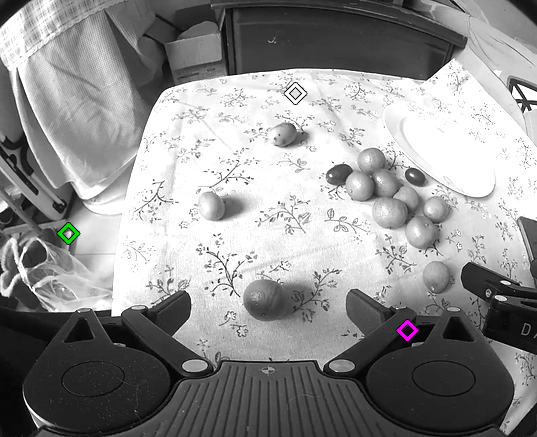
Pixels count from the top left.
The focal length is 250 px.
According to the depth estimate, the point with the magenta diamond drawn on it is 78 millimetres from the camera.
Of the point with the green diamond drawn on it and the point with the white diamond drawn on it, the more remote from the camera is the point with the green diamond drawn on it.
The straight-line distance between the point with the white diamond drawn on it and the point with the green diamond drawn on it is 720 millimetres.
